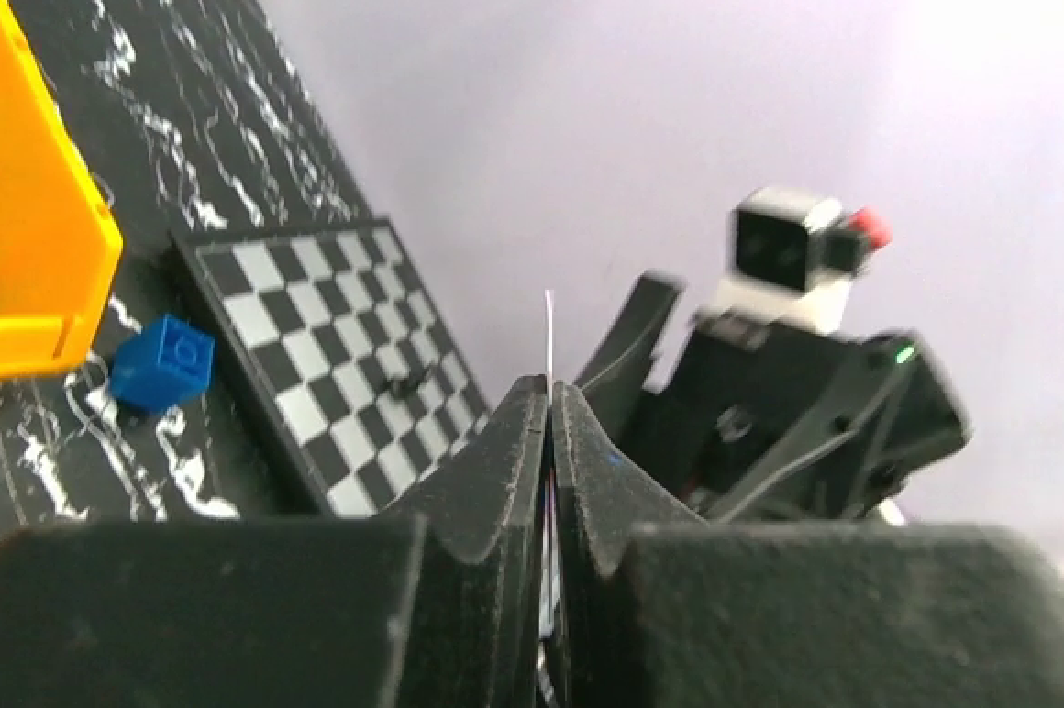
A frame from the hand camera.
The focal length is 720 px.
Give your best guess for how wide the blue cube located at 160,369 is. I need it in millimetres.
51
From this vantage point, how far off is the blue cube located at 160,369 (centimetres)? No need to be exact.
37
